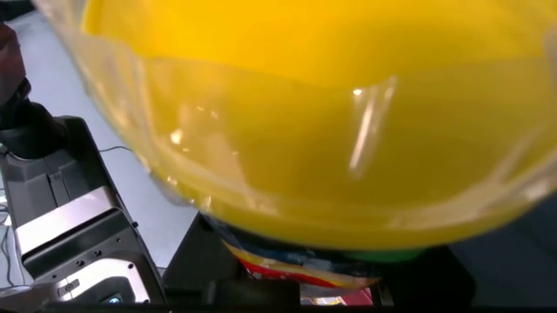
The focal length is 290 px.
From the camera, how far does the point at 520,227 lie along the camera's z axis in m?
0.246

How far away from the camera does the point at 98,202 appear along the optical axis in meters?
0.468

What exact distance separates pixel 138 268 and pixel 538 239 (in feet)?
1.538

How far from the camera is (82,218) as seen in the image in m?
0.448

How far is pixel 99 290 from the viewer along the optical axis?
1.308 ft

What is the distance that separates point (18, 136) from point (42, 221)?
146 millimetres

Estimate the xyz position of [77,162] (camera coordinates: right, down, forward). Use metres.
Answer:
(-0.359, 0.010, 0.512)

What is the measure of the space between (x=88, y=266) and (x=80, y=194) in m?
0.126

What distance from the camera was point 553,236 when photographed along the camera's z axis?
0.789 feet

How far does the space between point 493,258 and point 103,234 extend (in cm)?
50.2

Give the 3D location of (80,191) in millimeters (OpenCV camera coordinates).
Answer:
(-330, 59, 477)

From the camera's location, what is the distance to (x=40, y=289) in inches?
15.39

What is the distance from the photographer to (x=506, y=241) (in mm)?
240

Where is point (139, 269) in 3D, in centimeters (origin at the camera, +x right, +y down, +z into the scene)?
(-20.0, 16.5, 41.5)

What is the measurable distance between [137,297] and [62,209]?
19.8 cm

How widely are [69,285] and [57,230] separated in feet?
0.294

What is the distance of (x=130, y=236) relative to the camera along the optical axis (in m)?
0.454

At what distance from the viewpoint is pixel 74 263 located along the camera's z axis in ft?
1.398
